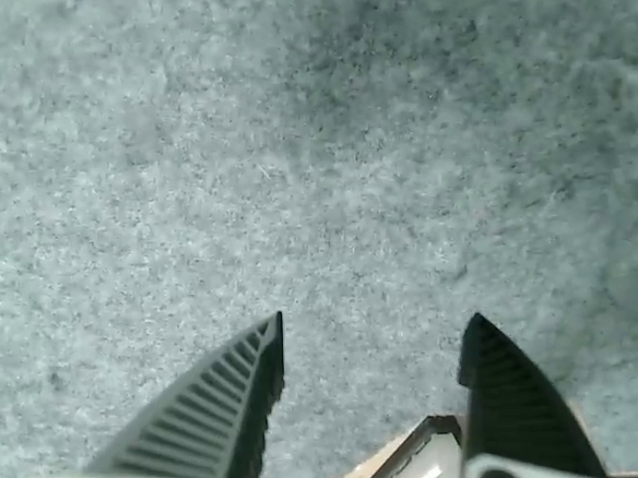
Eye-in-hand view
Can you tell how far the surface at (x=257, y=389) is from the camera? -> approximately 10.1 cm
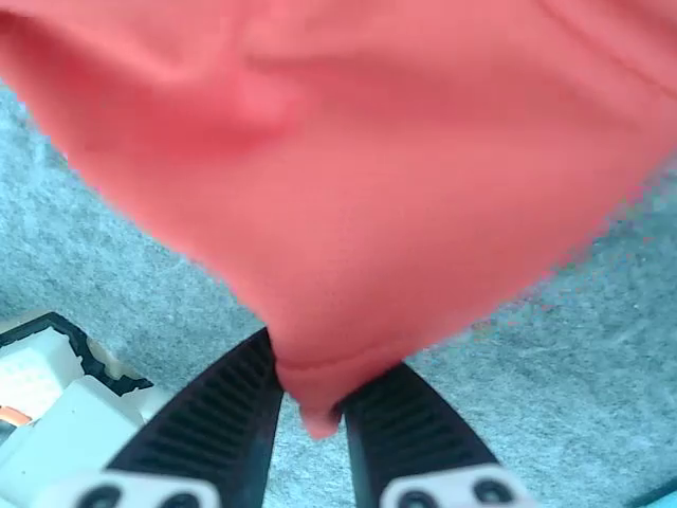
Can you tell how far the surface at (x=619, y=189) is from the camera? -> approximately 11.4 cm
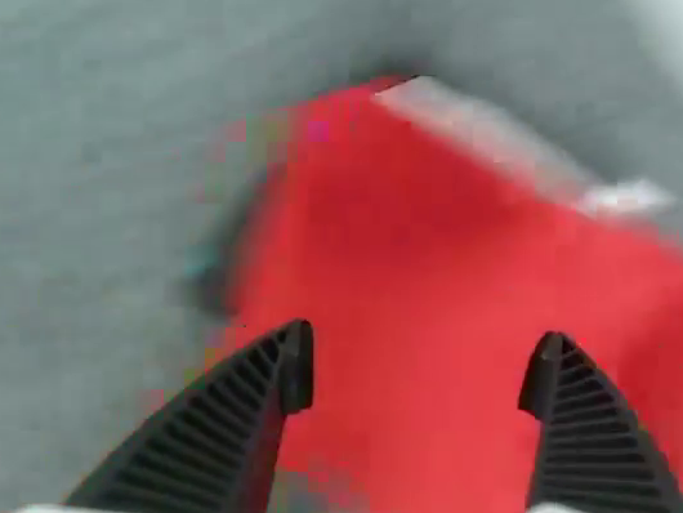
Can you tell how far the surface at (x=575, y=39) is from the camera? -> approximately 30.8 cm
